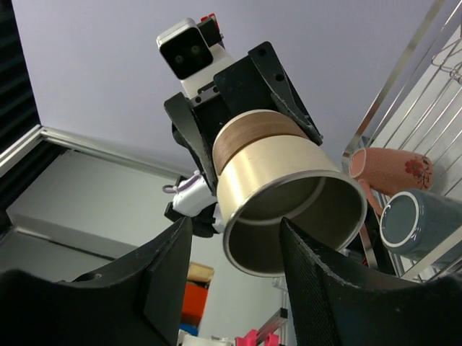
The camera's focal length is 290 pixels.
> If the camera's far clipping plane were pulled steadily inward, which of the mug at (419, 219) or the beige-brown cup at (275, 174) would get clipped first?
The mug.
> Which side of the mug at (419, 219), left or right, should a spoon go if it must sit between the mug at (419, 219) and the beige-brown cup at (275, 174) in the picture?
Left.
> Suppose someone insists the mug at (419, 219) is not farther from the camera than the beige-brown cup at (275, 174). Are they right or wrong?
Wrong.
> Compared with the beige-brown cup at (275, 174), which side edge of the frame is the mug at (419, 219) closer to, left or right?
Right.
